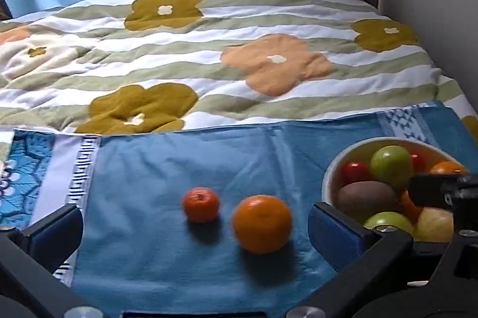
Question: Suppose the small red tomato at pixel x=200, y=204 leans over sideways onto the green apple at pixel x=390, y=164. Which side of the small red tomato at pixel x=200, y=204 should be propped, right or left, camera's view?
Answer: right

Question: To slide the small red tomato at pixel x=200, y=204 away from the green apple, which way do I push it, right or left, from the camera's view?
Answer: left

